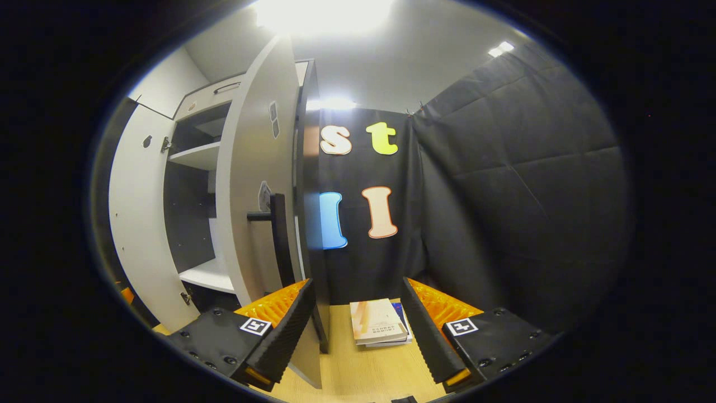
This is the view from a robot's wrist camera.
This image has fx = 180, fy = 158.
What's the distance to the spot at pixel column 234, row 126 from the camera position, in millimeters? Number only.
115
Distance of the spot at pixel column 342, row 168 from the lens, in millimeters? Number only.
907
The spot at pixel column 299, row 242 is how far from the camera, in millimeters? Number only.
359
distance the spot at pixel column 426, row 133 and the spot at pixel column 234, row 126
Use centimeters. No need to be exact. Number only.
106
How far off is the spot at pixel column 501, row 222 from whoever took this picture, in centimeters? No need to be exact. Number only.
51
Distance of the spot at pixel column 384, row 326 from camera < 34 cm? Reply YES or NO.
NO
